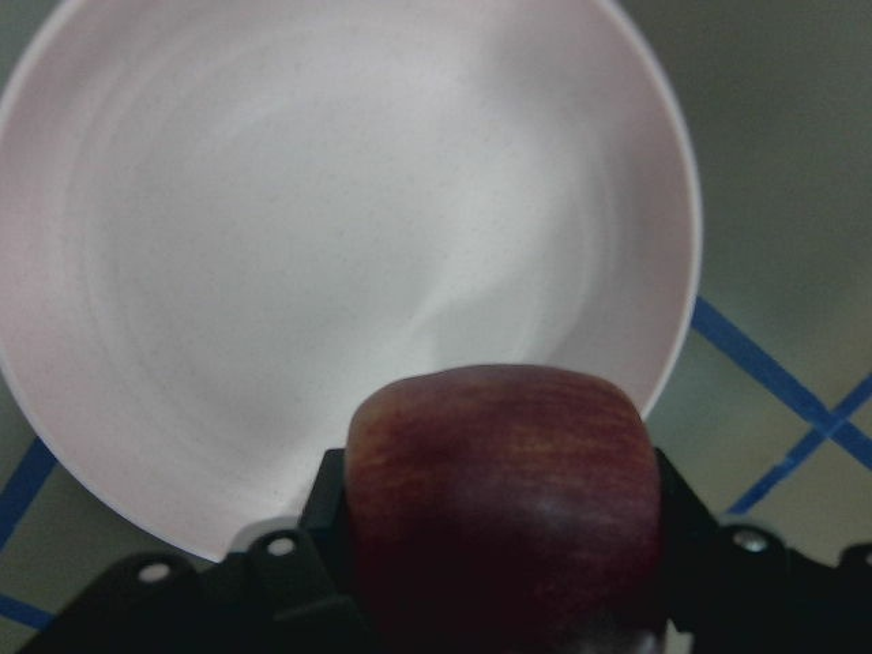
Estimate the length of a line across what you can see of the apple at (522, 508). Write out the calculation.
Actual size ≈ 6.0 cm
Edges: (350, 511), (659, 506)
Size in the image = √((659 - 350)² + (511 - 506)²) = 309 px
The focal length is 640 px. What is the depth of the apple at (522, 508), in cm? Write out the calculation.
Distance from the camera = focal length · actual size / size in the image = 640 · 6.0 / 309 = 12.4 cm
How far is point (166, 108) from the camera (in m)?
0.172
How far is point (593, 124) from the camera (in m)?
0.184
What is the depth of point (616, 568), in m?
0.116
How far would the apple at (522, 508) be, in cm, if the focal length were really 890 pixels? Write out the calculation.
Distance from the camera = focal length · actual size / size in the image = 890 · 6.0 / 309 = 17.3 cm
